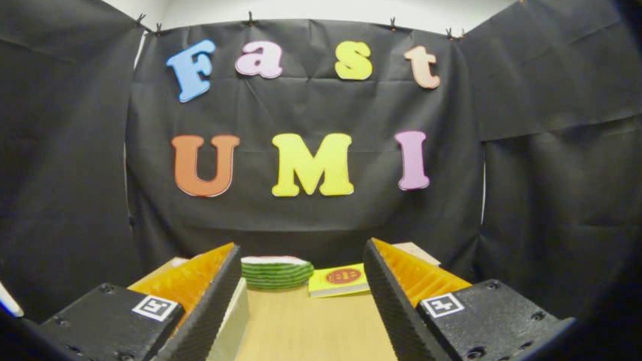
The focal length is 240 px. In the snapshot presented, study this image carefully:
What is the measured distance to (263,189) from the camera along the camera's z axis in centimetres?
104.8

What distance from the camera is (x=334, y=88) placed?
3.504 feet

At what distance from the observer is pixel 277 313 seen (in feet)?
2.191

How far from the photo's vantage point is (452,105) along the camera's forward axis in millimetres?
1108

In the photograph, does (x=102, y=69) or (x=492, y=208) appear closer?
(x=102, y=69)

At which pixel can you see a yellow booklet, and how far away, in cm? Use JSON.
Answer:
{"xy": [341, 280], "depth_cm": 83.5}

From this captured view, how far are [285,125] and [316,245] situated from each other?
636 mm

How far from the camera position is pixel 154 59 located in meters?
0.938

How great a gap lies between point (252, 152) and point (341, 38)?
822mm

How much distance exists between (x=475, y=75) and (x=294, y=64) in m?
1.028

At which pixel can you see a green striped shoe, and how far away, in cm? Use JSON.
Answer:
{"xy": [277, 273], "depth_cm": 76.4}

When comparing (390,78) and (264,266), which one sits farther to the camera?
(390,78)

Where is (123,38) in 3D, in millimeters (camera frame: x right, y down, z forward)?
(-1023, -805, 710)

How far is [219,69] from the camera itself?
1.006 m

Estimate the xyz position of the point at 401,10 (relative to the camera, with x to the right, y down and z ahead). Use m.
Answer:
(0.559, -1.206, 1.118)

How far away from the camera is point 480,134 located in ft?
3.609

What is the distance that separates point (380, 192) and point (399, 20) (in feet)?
3.889

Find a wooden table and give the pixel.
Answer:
(300, 349)

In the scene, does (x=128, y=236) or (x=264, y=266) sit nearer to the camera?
(x=264, y=266)

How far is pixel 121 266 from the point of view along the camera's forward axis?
2.679ft
